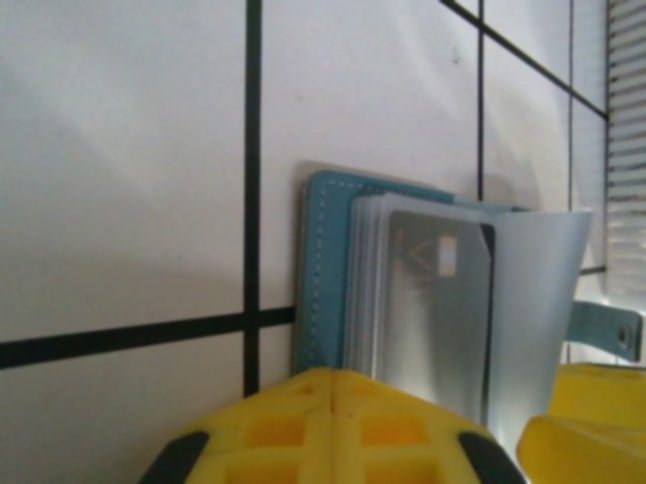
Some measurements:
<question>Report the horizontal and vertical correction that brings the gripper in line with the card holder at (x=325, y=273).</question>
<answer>Slide 0.000 metres to the left and 0.026 metres up.</answer>
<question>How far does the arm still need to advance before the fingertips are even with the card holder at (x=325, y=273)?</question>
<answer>0.010 metres ahead.</answer>
